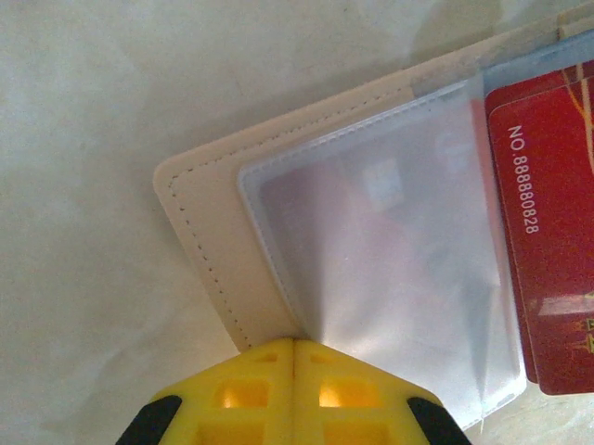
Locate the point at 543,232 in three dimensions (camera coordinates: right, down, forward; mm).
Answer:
(61, 2, 88)

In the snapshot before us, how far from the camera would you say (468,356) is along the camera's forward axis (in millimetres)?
102

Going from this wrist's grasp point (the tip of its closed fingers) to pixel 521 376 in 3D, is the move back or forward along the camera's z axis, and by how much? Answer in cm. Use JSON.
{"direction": "forward", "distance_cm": 1.7}

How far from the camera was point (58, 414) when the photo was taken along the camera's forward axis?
8.5cm

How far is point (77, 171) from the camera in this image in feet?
0.236

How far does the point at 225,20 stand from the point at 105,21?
0.87 inches

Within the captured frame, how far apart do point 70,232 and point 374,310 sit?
0.070 metres

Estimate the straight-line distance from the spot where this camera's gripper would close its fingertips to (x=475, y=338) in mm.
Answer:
51

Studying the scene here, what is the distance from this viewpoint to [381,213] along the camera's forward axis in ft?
0.273

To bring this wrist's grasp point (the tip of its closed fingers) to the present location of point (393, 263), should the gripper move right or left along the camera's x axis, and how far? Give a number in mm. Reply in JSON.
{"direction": "right", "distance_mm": 24}

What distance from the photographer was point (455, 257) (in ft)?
0.300

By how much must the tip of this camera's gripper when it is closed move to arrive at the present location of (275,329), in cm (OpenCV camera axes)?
(-0.5, -1.0, -0.8)

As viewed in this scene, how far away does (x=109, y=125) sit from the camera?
71mm

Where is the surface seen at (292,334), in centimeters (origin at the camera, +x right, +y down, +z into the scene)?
(0.0, 2.6, 8.7)

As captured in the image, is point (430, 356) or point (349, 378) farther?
point (430, 356)

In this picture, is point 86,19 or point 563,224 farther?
point 563,224

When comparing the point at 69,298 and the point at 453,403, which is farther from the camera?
the point at 453,403

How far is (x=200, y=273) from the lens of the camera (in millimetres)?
82

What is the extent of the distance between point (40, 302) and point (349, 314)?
6.8 centimetres

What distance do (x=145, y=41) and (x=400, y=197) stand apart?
0.203 feet

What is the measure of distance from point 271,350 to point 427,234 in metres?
0.046

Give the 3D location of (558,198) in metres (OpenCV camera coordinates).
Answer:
(0.063, -0.006, 0.084)

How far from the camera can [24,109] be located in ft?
0.219

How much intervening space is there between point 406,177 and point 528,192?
0.100ft

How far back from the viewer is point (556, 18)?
3.56 inches
